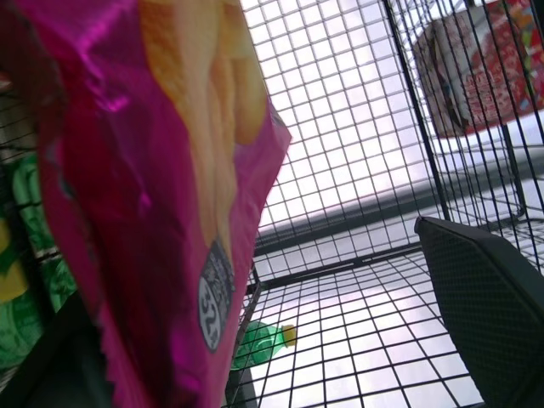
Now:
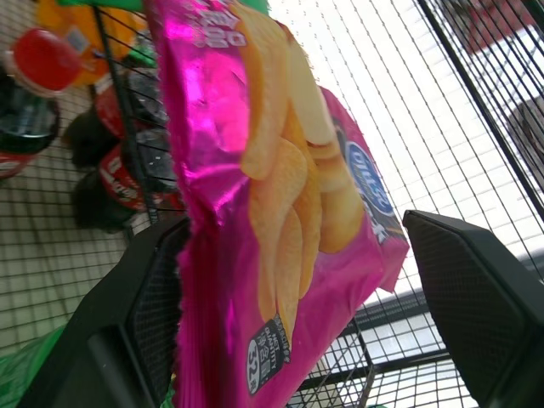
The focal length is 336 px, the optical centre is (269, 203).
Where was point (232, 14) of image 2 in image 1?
out of view
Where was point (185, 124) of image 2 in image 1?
moved
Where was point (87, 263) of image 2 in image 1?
out of view
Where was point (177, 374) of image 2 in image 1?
on the gripper
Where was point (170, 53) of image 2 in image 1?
moved
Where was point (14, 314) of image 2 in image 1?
out of view
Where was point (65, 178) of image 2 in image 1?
out of view
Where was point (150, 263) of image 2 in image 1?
on the gripper
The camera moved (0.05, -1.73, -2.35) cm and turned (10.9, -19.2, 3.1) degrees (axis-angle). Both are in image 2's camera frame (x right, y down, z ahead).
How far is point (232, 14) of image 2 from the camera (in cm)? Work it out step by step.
In image 1: out of view, so can't triangulate
Depth ≈ 10.9 cm
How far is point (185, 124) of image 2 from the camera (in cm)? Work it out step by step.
In image 1: it moved, so can't triangulate
Depth ≈ 7.6 cm
